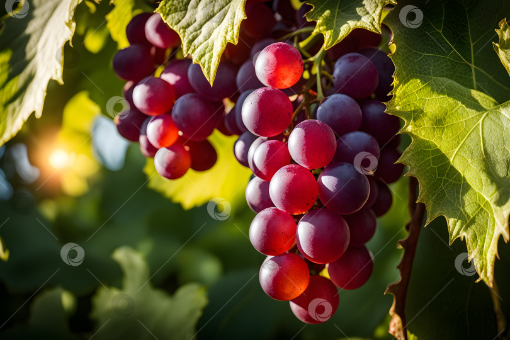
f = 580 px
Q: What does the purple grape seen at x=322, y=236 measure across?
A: 2.0cm
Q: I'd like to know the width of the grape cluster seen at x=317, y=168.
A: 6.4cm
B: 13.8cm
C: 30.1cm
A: A
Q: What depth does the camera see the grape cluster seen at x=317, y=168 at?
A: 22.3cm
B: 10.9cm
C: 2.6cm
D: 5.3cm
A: A
